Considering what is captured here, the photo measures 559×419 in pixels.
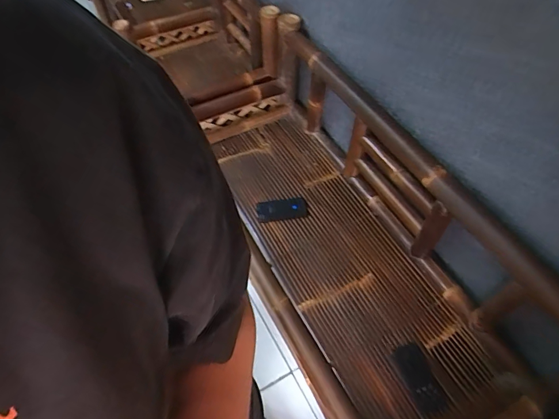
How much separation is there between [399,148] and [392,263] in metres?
0.336

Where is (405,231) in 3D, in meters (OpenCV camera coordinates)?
(0.365, 0.062, 1.130)

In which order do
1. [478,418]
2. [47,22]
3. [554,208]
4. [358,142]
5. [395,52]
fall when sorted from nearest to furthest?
[47,22]
[554,208]
[478,418]
[395,52]
[358,142]

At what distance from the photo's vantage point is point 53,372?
14.3cm

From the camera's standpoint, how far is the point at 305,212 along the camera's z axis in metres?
1.255

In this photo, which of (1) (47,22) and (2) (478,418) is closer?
(1) (47,22)

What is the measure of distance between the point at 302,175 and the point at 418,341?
62.4 centimetres

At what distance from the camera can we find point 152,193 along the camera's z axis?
0.157 meters

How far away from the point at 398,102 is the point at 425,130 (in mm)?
106

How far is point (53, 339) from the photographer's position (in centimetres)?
14.2

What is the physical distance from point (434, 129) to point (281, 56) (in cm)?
60.1

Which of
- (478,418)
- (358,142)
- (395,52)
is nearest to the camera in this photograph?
(478,418)

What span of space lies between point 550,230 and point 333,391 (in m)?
0.595

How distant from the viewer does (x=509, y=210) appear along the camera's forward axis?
845mm

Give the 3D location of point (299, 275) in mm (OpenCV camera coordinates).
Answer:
(57, 189, 1125)

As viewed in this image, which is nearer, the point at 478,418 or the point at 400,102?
the point at 478,418

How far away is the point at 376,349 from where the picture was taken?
1.005 meters

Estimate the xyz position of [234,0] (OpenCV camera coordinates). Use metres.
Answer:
(-0.167, -0.775, 1.452)

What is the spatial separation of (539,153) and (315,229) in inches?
25.02

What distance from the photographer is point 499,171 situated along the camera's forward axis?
2.736ft

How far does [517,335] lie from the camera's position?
3.109 feet

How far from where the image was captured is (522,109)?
0.725 m

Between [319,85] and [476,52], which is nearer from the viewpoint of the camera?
[476,52]
